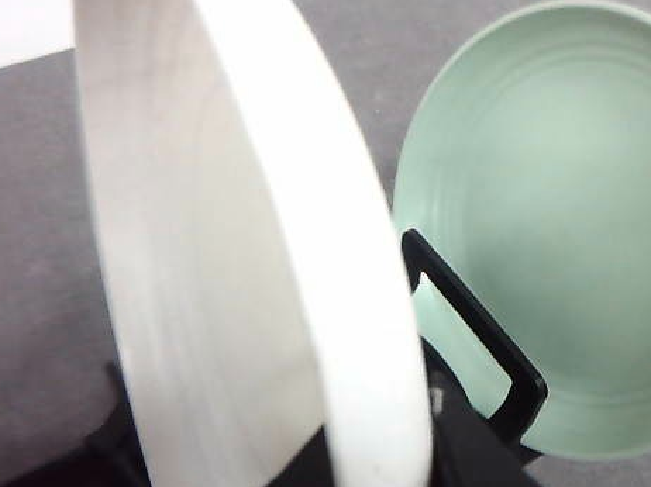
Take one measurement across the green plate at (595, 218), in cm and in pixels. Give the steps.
Physical size ≈ 19.5 cm
Edges: (540, 5), (645, 451)
Size in pixels = √((645 − 540)² + (451 − 5)²) = 458 px
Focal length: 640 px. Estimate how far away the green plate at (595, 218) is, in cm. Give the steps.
Depth = focal length × physical size ÷ size in pixels = 640 × 19.5 ÷ 458 = 27.2 cm
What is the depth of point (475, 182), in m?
0.34
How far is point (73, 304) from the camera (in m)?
0.37
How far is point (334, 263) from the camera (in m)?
0.08
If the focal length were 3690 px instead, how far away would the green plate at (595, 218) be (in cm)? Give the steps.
Depth = focal length × physical size ÷ size in pixels = 3690 × 19.5 ÷ 458 = 157.1 cm
